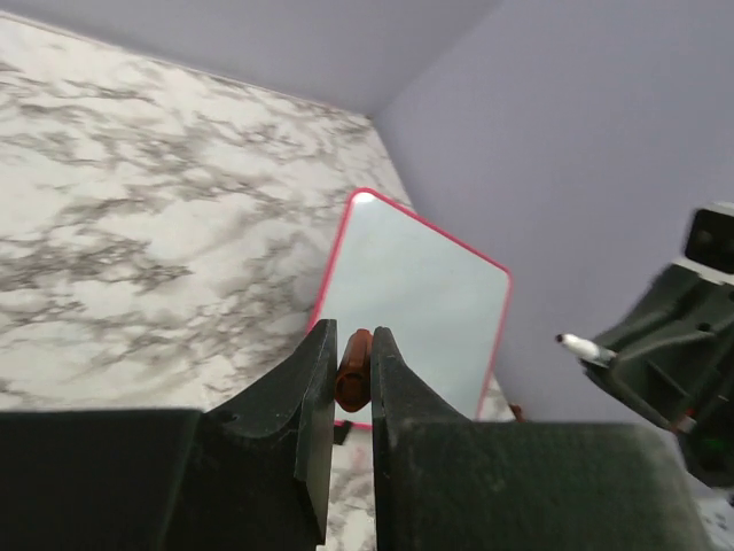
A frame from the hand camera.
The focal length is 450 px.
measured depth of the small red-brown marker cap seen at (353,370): 13 centimeters
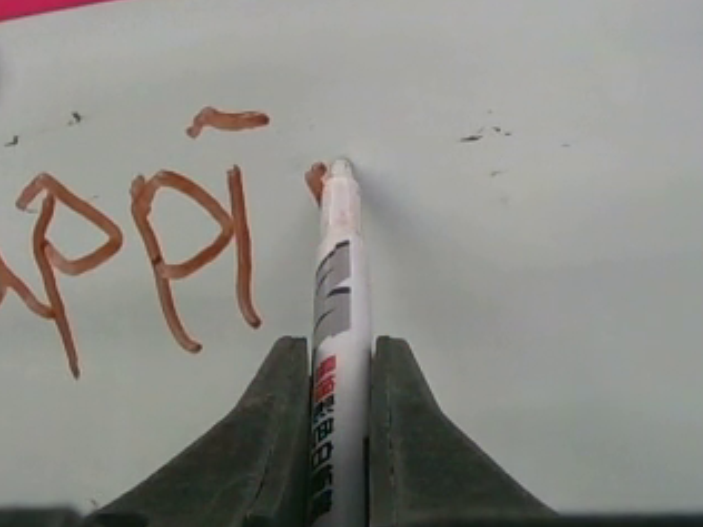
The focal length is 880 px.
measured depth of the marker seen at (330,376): 12 centimeters
